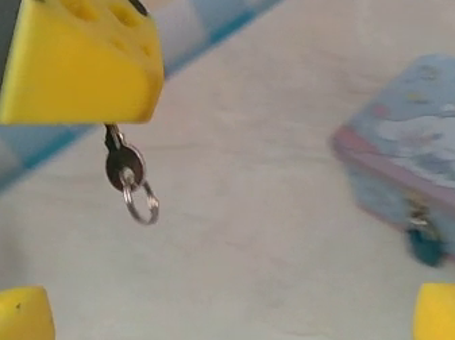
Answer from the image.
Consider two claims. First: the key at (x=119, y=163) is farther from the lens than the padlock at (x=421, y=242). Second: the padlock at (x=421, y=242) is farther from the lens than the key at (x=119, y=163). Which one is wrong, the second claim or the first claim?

The first claim

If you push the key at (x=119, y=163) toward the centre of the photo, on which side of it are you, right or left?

Left

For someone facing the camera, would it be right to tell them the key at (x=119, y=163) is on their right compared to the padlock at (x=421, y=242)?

Yes

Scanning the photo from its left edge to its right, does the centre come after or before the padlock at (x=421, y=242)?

Before

